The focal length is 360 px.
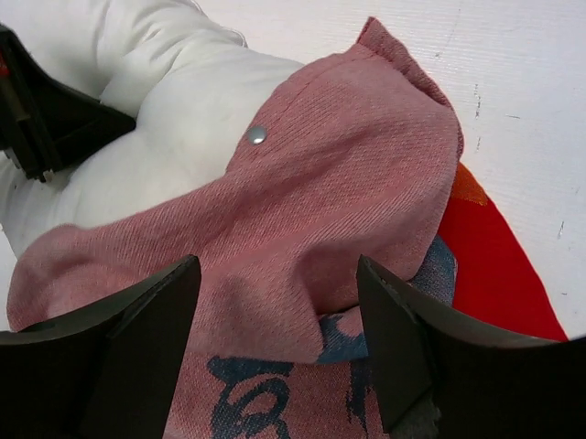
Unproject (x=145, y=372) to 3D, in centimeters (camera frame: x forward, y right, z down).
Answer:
(9.5, -3.9, 3.9)

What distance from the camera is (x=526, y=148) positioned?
12.85 inches

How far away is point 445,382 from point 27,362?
6.9 cm

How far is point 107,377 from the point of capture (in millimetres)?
76

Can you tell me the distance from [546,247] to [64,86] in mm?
416

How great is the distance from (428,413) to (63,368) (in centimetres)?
7.0

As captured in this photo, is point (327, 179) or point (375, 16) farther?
point (375, 16)

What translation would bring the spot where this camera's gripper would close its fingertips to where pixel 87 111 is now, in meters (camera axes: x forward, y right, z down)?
(0.136, -0.159, -0.108)

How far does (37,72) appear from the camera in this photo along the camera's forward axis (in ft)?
0.81

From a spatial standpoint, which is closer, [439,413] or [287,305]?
[439,413]

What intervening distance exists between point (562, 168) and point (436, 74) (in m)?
0.15

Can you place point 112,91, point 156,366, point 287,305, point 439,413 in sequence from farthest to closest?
point 112,91, point 287,305, point 156,366, point 439,413

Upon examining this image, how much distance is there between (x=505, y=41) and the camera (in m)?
0.34

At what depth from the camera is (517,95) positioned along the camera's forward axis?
1.095 ft

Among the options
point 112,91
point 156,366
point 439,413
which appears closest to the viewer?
point 439,413

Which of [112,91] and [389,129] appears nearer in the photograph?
[389,129]

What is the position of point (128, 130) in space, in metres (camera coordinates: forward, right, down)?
(0.319, -0.148, -0.085)

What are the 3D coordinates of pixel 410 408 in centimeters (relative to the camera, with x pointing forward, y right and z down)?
(8.4, 2.8, 4.4)

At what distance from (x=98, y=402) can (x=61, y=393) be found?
0.042 feet

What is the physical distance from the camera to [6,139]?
0.771 ft

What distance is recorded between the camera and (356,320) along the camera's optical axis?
0.545ft

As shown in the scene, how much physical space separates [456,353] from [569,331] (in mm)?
323

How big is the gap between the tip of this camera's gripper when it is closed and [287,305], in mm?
18

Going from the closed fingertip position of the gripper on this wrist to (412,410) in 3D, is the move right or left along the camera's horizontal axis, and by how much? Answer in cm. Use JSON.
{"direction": "right", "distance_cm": 3.4}

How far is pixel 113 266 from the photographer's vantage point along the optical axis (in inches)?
7.27

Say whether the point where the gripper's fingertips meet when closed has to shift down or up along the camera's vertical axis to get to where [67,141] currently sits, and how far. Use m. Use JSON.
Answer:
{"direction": "up", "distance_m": 0.083}

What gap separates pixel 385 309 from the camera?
10.6 centimetres
